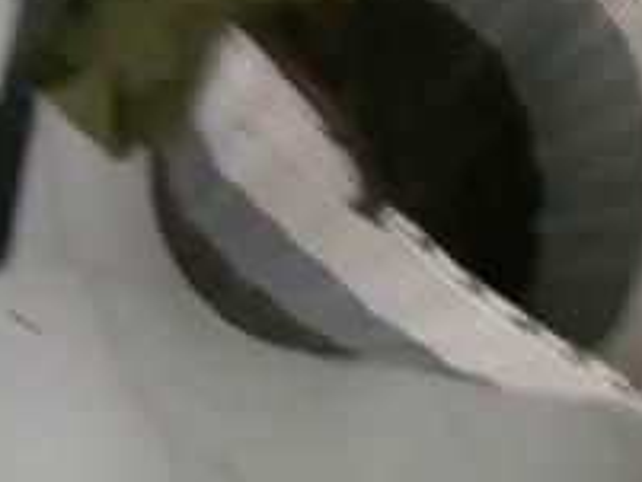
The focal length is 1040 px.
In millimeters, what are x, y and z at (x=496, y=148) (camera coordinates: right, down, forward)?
(162, -87, 948)

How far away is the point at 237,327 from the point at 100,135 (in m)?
0.376

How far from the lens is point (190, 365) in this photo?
966 millimetres

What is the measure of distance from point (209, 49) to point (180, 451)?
48.9 cm

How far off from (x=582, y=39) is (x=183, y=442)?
49.6cm

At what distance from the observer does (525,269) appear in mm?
914

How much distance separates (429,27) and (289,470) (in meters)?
0.430

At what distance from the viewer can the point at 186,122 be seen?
638 millimetres

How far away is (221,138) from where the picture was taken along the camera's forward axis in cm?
64.3

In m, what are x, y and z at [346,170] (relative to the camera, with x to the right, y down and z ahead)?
(0.014, -0.039, 0.558)

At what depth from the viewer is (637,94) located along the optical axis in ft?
2.593

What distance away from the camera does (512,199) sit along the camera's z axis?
3.075ft

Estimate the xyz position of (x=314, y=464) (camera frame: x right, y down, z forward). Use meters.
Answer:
(-0.006, 0.205, 0.984)

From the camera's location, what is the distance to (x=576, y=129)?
2.835 ft

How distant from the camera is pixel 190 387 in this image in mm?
962

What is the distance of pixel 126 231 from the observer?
975 millimetres
